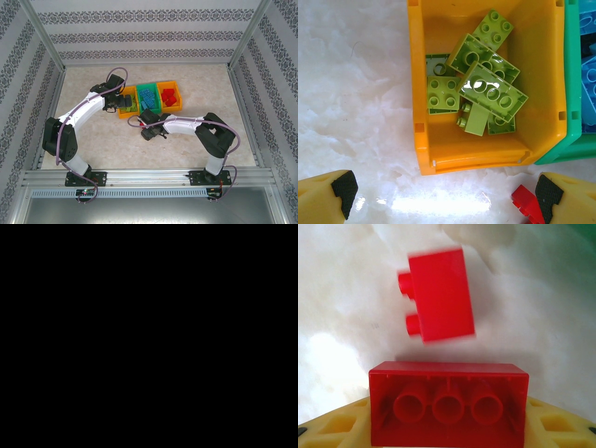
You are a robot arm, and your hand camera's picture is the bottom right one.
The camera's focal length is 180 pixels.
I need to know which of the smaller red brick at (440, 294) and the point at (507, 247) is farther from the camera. point at (507, 247)
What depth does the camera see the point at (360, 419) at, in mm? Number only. 68
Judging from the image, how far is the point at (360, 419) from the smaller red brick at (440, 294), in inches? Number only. 2.1
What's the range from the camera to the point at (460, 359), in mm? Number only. 97
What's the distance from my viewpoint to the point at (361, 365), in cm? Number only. 9.6
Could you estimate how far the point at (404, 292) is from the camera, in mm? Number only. 68
